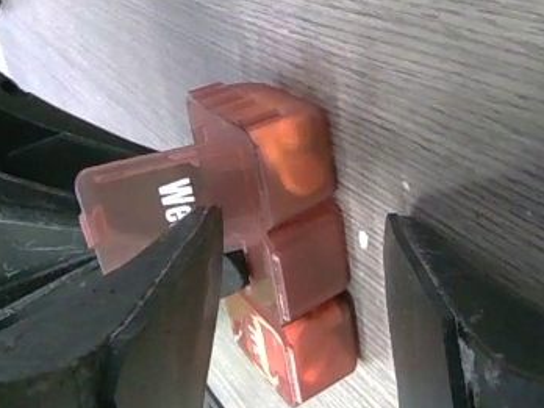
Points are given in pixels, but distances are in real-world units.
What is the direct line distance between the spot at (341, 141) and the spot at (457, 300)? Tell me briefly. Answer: About 73mm.
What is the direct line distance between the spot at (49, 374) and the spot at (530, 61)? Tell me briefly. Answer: About 80mm.
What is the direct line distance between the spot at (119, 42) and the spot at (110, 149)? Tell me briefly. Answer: About 112mm.
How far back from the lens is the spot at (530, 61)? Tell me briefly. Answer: Somewhere near 100mm.
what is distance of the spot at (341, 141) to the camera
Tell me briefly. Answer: Looks like 160mm.
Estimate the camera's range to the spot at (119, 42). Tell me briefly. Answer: Roughly 295mm.
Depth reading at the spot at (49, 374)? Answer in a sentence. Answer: The spot at (49, 374) sits about 59mm away.
